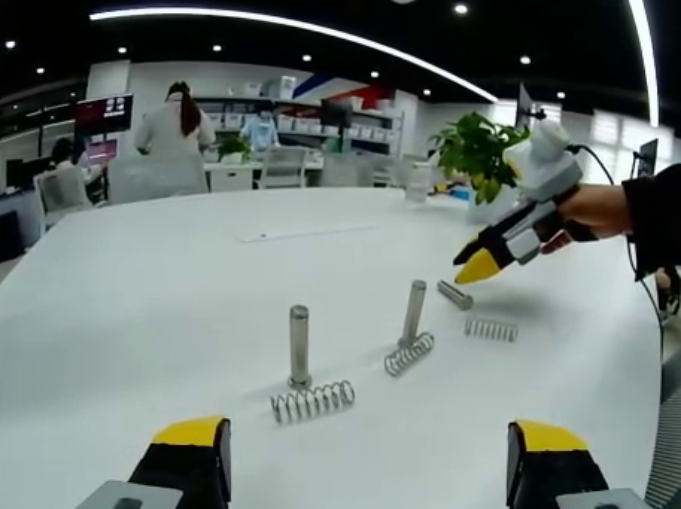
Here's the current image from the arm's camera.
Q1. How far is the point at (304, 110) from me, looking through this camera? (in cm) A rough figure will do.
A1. 550 centimeters

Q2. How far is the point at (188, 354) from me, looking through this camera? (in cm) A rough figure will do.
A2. 22 centimeters

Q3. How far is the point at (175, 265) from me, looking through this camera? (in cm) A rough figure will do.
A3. 39 centimeters

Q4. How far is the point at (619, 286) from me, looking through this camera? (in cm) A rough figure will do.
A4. 44 centimeters

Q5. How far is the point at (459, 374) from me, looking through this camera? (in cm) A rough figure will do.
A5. 22 centimeters

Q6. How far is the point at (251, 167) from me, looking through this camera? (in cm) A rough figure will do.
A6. 287 centimeters

